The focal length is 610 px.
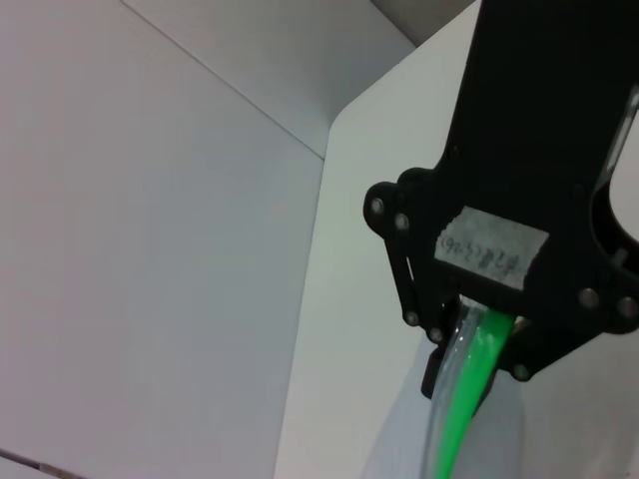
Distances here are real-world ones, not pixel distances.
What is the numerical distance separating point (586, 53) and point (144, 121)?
421mm

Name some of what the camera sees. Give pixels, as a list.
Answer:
- bag [399,453]
- strip [455,429]

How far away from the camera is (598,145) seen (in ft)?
0.360

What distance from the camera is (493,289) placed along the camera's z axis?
0.416 ft

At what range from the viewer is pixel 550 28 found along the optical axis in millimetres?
109

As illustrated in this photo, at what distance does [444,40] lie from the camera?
520mm

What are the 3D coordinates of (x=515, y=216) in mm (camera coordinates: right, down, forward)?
(40, -5, 121)

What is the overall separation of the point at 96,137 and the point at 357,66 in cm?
37.1

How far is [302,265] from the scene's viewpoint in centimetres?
55.0

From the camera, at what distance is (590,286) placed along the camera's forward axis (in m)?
0.116

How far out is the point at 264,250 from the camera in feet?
1.718

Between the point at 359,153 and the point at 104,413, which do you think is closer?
the point at 104,413

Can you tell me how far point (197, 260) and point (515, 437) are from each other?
275mm

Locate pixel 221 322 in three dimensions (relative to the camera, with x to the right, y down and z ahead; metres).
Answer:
(-0.070, 0.062, 0.466)

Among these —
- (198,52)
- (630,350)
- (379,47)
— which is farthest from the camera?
(379,47)

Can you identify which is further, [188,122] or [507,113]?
[188,122]

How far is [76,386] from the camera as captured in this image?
1.225 ft

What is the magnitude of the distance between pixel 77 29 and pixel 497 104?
43.5 cm
